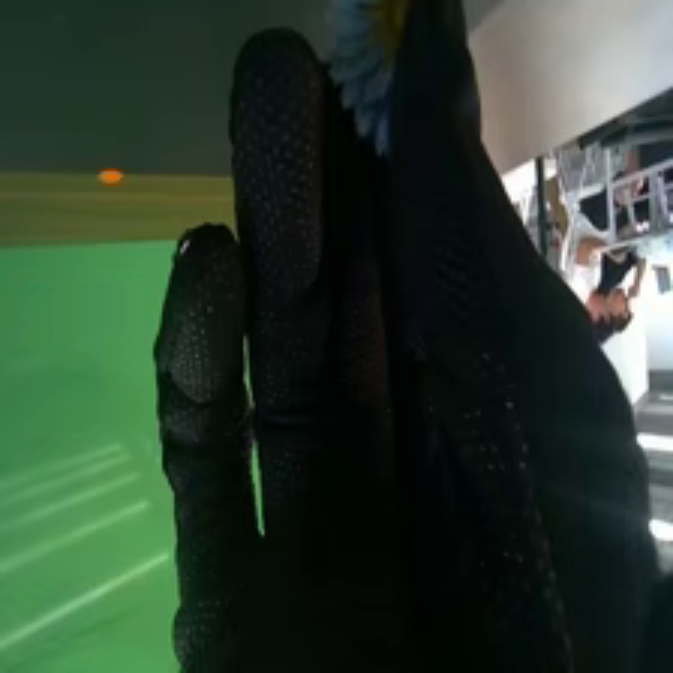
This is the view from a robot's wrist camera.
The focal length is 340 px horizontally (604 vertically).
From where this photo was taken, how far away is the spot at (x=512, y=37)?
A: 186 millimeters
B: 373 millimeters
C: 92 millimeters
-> A
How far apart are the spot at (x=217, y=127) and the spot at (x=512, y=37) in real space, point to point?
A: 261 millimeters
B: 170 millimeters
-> B
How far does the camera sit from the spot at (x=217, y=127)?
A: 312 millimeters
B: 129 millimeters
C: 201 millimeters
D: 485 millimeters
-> C
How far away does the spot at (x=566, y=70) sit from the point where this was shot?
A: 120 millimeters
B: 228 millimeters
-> B
